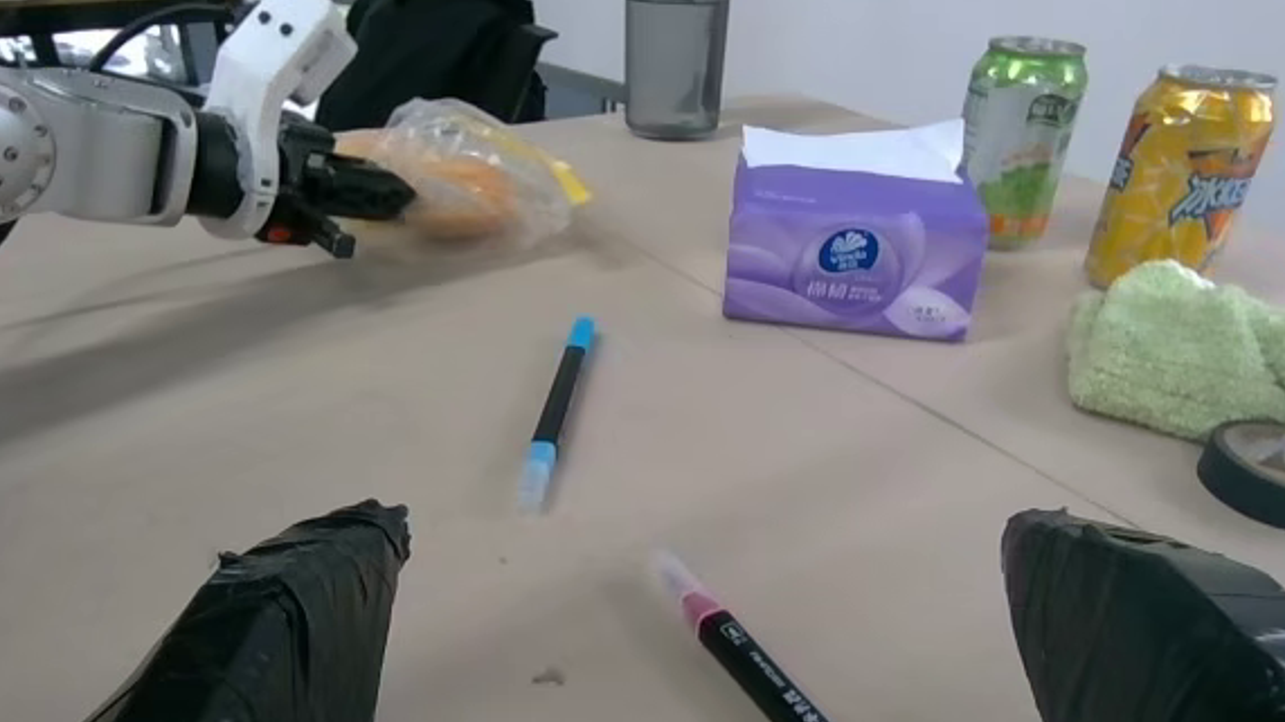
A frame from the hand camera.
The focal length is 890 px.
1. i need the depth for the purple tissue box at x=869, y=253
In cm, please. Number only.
40.1
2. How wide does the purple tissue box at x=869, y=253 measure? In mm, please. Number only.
73
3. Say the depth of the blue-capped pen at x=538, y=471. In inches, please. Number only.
12.4
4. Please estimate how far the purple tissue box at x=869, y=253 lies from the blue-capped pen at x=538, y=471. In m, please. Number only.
0.193
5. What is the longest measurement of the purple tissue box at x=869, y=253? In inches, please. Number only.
4.4
